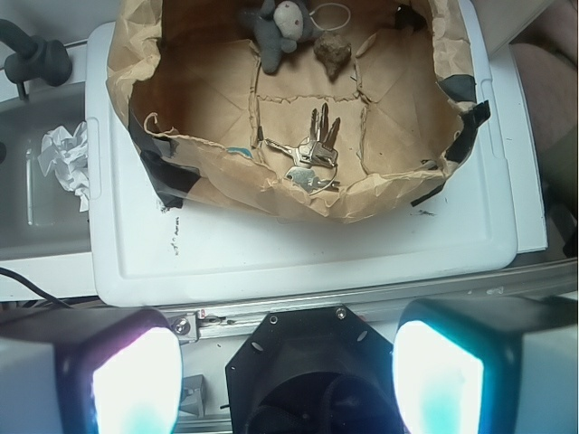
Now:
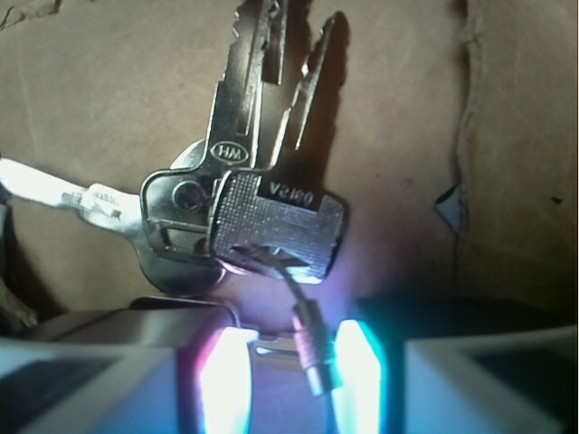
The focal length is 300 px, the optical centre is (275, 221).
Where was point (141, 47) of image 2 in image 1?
[299, 116]
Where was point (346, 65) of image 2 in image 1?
[339, 126]
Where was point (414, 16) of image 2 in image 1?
[353, 119]
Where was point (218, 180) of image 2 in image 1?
[313, 144]
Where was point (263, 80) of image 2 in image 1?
[323, 126]
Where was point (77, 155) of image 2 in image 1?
[281, 135]
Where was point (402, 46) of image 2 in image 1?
[350, 124]
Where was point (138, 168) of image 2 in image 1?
[295, 140]
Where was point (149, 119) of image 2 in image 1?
[299, 131]
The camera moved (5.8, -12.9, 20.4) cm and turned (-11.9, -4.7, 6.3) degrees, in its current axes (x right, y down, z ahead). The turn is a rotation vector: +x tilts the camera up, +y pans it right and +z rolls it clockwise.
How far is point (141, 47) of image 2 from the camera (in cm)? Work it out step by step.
In image 1: (299, 116)
Lens distortion: too large to triangulate
Depth by eye ≈ 5.7 cm
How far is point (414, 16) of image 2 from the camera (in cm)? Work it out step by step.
In image 1: (353, 119)
Lens distortion: too large to triangulate
Depth by eye ≈ 5.1 cm
